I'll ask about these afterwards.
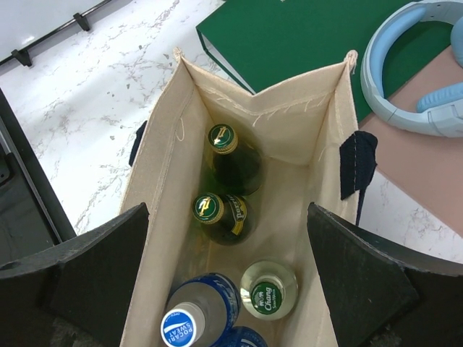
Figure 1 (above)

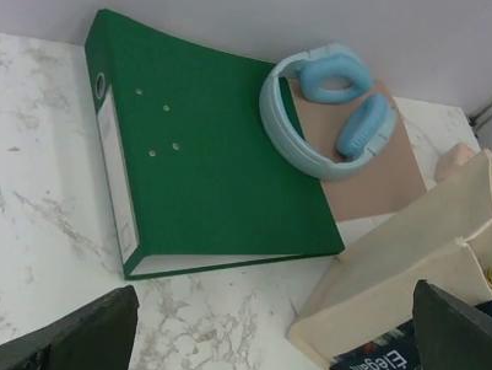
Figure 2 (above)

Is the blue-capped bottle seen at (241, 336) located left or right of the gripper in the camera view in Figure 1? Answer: right
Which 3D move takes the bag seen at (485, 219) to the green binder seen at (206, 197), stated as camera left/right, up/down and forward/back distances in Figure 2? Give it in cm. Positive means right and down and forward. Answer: [-26, -3, 12]
